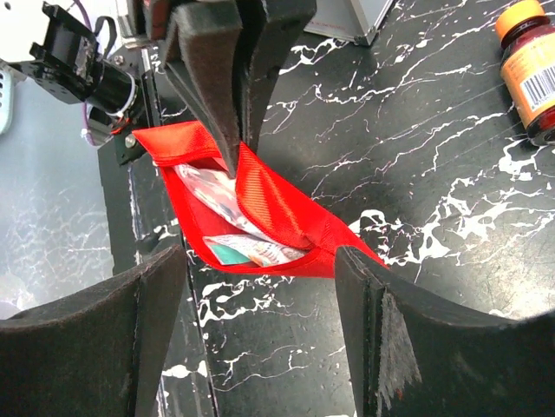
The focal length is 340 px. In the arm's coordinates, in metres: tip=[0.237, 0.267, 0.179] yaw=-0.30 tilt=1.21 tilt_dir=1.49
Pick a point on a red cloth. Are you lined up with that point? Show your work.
Red cloth: at (278, 208)
Going straight down, the gripper lands at: (304, 262)
Gap right in the picture ≈ -0.002 m
Gap up in the picture ≈ 0.024 m
Picture right, in the arm's axes = (cos(yaw), sin(yaw)) = (cos(-0.30), sin(-0.30)) = (0.955, -0.296)
Picture up, in the arm's axes = (-sin(yaw), cos(yaw)) = (0.296, 0.955)
Move = gap right * picture right + gap up * picture up = -0.002 * (0.955, -0.296) + 0.024 * (0.296, 0.955) = (0.005, 0.024) m
New position = tip + move = (0.237, 0.267) + (0.005, 0.024) = (0.242, 0.291) m
Distance to move = sqrt(0.005^2 + 0.024^2) = 0.025 m
Lined up (within 0.02 m)? 0.025 >= 0.02, so no
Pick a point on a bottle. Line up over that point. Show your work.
Bottle: at (525, 30)
Going straight down, the gripper lands at: (304, 262)
Gap right in the picture ≈ 0.140 m
Gap up in the picture ≈ 0.160 m
Picture right, in the arm's axes = (cos(yaw), sin(yaw)) = (cos(-0.30), sin(-0.30)) = (0.955, -0.296)
Picture up, in the arm's axes = (-sin(yaw), cos(yaw)) = (0.296, 0.955)
Move = gap right * picture right + gap up * picture up = 0.140 * (0.955, -0.296) + 0.160 * (0.296, 0.955) = (0.181, 0.111) m
New position = tip + move = (0.237, 0.267) + (0.181, 0.111) = (0.418, 0.378) m
Distance to move = sqrt(0.181^2 + 0.111^2) = 0.212 m
Lined up to begin with (within 0.02 m)? 0.212 >= 0.02, so no
